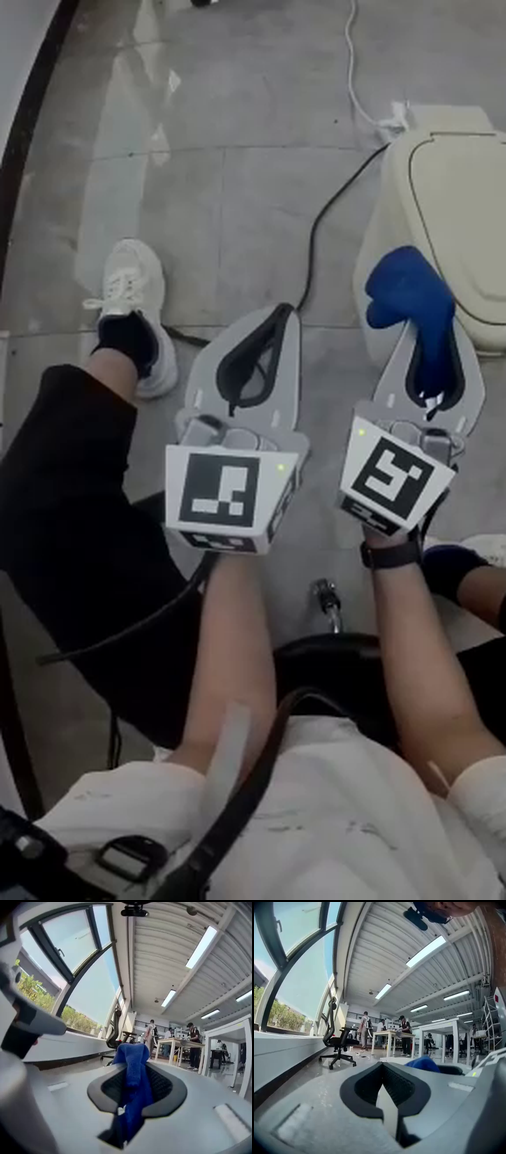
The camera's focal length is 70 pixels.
How far apart are the point at (106, 972) and the point at (73, 1008) in real space, point to point? Give it in meters. Number only. Answer: 1.20
Quick one: depth of the point at (142, 971)? Give it in meters. Number only. Answer: 2.12
Checking: how far is the point at (177, 966) from the point at (142, 971)? Give it in meters. Number only. Answer: 1.18
What's the 3D distance the point at (170, 966) to the point at (168, 1008)? Give it in meters. Number only. Answer: 2.46
